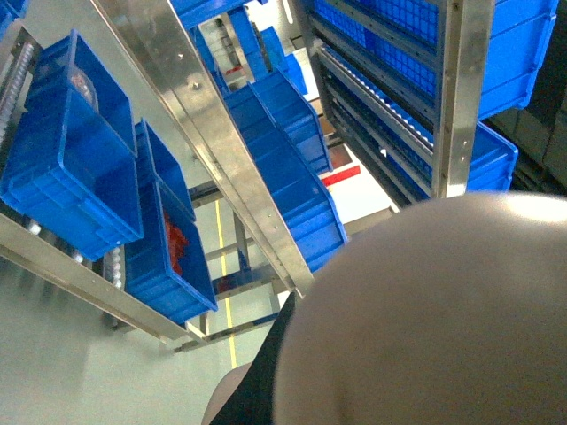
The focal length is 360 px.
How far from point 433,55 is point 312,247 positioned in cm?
61.9

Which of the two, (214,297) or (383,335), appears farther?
(214,297)

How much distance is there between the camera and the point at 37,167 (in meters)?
0.778

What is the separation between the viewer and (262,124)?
1.338 metres

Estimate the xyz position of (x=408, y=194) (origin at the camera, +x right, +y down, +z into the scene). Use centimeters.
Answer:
(41.4, -11.2, 126.5)

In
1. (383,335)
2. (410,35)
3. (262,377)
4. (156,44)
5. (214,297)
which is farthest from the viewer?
(214,297)

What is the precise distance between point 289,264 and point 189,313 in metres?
0.457

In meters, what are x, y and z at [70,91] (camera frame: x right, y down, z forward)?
(-0.628, -0.382, 0.993)

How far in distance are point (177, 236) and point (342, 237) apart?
2.324ft

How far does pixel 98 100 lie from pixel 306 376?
165.1 cm

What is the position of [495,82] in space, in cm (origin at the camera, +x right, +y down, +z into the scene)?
(45.4, -32.2, 78.7)

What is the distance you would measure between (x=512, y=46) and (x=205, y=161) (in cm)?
68.2

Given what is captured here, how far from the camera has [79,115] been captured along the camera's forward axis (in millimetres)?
1075

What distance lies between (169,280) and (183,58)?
0.733m

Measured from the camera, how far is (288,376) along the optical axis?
7.1 centimetres

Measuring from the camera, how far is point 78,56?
1299 millimetres

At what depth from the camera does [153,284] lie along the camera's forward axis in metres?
1.108

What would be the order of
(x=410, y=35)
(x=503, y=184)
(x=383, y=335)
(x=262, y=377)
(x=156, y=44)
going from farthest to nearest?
(x=503, y=184) > (x=410, y=35) > (x=156, y=44) > (x=262, y=377) > (x=383, y=335)

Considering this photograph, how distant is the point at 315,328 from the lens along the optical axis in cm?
7.0

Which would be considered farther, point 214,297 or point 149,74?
point 214,297

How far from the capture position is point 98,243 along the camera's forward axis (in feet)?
3.134

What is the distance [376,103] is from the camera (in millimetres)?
1164
